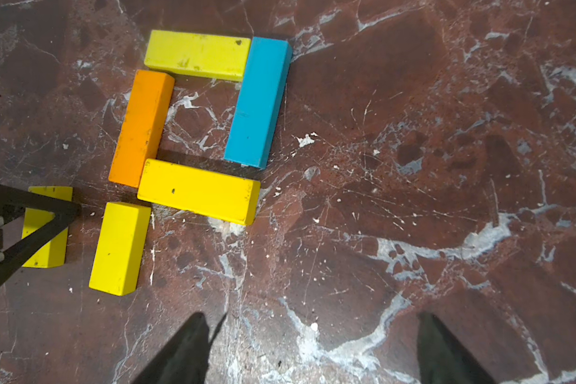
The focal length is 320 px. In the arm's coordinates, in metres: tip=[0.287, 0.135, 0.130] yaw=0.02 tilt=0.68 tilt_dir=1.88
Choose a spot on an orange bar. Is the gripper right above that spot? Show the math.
Orange bar: pixel (151, 93)
Where the gripper would land: (352, 260)
Error right in the image ≈ -0.158 m
Error up in the image ≈ 0.115 m
Image right, in the arm's axes = (cos(yaw), sin(yaw)) = (cos(0.02), sin(0.02)) = (1.000, 0.020)
Image up, in the arm's axes = (-sin(yaw), cos(yaw)) = (-0.020, 1.000)
Move = error right * image right + error up * image up = -0.158 * (1.000, 0.020) + 0.115 * (-0.020, 1.000) = (-0.160, 0.112) m
Goal = tip + move = (0.287, 0.135) + (-0.160, 0.112) = (0.127, 0.247) m
Distance to move = sqrt((-0.160)^2 + 0.112^2) = 0.195 m
Lined up (within 0.02 m)? 0.195 >= 0.02, so no
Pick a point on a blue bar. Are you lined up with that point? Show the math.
Blue bar: pixel (253, 126)
Where the gripper would land: (352, 260)
Error right in the image ≈ -0.069 m
Error up in the image ≈ 0.086 m
Image right, in the arm's axes = (cos(yaw), sin(yaw)) = (cos(0.02), sin(0.02)) = (1.000, 0.020)
Image up, in the arm's axes = (-sin(yaw), cos(yaw)) = (-0.020, 1.000)
Move = error right * image right + error up * image up = -0.069 * (1.000, 0.020) + 0.086 * (-0.020, 1.000) = (-0.071, 0.085) m
Goal = tip + move = (0.287, 0.135) + (-0.071, 0.085) = (0.216, 0.220) m
Distance to move = sqrt((-0.071)^2 + 0.085^2) = 0.111 m
Lined up (within 0.02 m)? 0.111 >= 0.02, so no
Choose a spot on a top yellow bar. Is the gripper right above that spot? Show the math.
Top yellow bar: pixel (179, 52)
Where the gripper would land: (352, 260)
Error right in the image ≈ -0.134 m
Error up in the image ≈ 0.146 m
Image right, in the arm's axes = (cos(yaw), sin(yaw)) = (cos(0.02), sin(0.02)) = (1.000, 0.020)
Image up, in the arm's axes = (-sin(yaw), cos(yaw)) = (-0.020, 1.000)
Move = error right * image right + error up * image up = -0.134 * (1.000, 0.020) + 0.146 * (-0.020, 1.000) = (-0.137, 0.143) m
Goal = tip + move = (0.287, 0.135) + (-0.137, 0.143) = (0.150, 0.278) m
Distance to move = sqrt((-0.137)^2 + 0.143^2) = 0.198 m
Lined up (within 0.02 m)? 0.198 >= 0.02, so no
